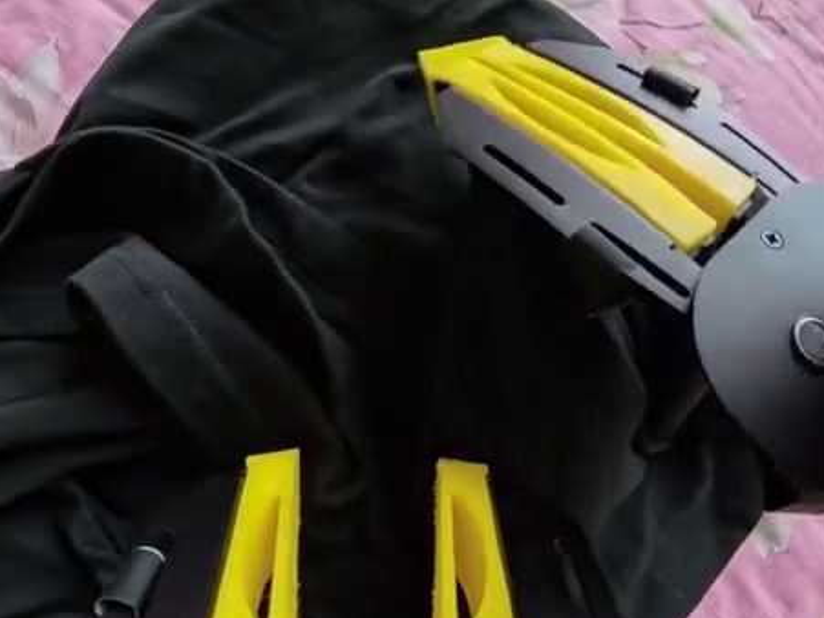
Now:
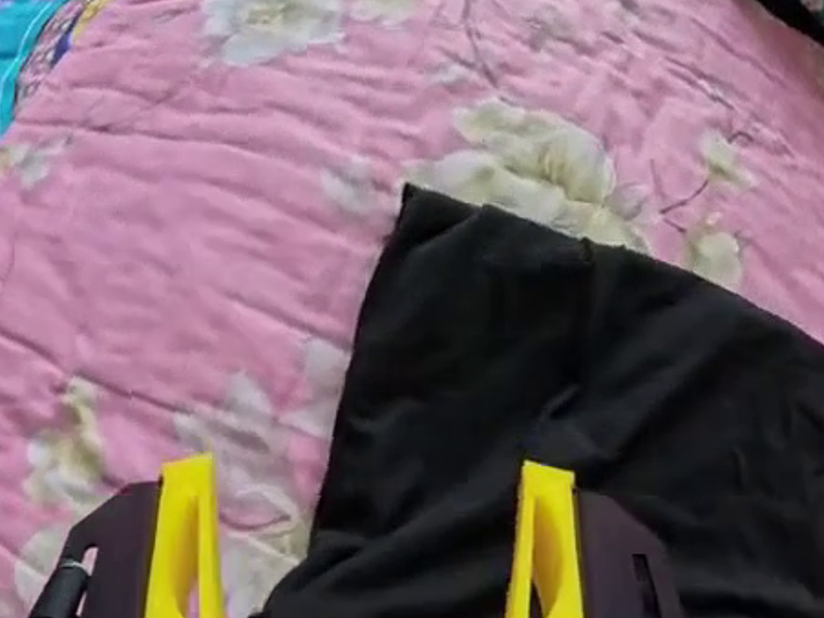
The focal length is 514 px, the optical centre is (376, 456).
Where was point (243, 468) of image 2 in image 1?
[1, 134]
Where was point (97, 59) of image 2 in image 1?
out of view
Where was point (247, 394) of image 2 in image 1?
[44, 66]
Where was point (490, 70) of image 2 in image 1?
out of view
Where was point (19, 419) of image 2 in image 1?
out of view
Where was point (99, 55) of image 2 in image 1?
out of view
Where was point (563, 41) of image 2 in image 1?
out of view
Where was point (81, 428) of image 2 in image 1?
out of view
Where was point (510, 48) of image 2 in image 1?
out of view
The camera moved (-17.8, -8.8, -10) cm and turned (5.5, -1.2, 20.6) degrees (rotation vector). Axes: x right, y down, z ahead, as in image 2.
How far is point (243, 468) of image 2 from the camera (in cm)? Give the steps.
In image 1: (1, 134)
Lens distortion: too large to triangulate
Depth by eye: about 34.0 cm
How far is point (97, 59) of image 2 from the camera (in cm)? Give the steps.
In image 1: out of view, so can't triangulate
Depth by eye: about 34.5 cm
